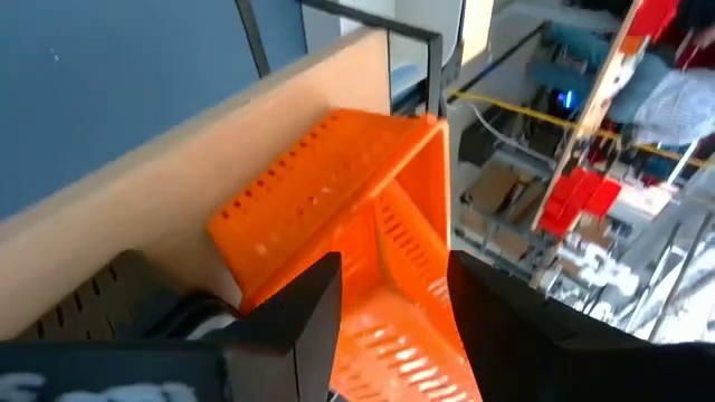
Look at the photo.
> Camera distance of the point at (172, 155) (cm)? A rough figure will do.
The depth is 15 cm.
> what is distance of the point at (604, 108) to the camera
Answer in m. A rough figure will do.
Roughly 2.22 m.
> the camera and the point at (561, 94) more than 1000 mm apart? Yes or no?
Yes
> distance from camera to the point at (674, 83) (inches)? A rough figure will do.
Depth: 81 in.
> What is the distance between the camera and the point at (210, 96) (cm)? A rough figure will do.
30 cm.
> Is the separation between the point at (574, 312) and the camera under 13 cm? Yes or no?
Yes
